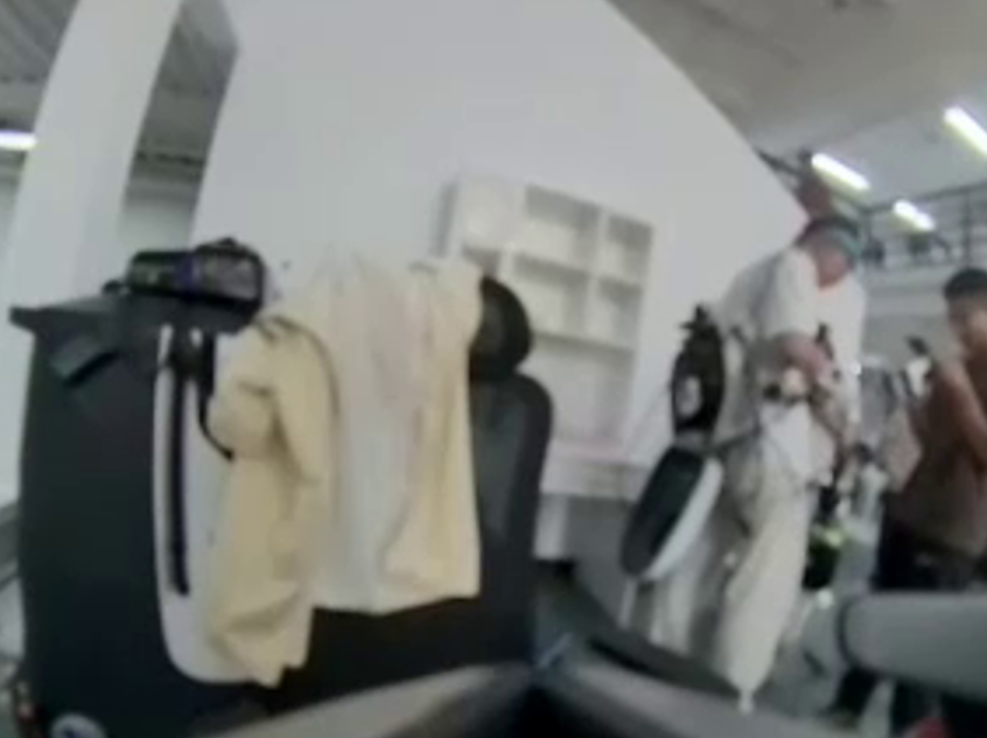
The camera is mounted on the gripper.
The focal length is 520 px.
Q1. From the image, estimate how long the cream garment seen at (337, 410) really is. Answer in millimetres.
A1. 443

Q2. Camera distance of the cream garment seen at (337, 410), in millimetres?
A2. 609

